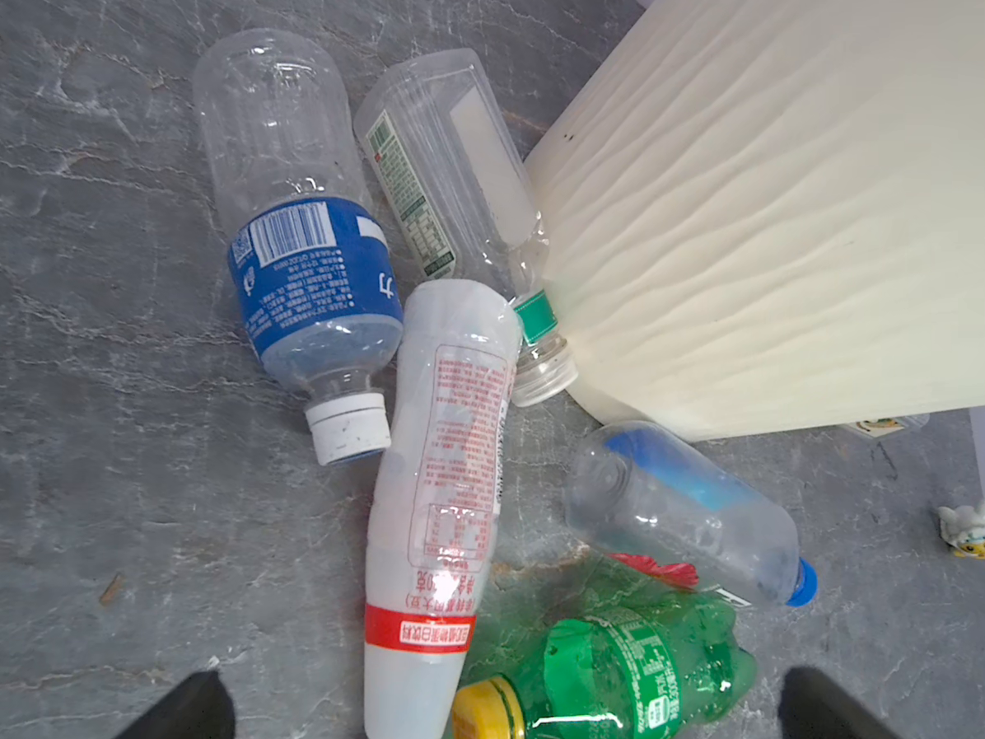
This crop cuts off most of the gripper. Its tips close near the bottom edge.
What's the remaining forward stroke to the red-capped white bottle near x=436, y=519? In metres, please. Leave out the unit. 0.114
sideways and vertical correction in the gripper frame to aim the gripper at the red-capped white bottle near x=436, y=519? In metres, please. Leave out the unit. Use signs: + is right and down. [-0.020, 0.054]
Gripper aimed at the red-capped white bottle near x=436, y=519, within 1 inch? No
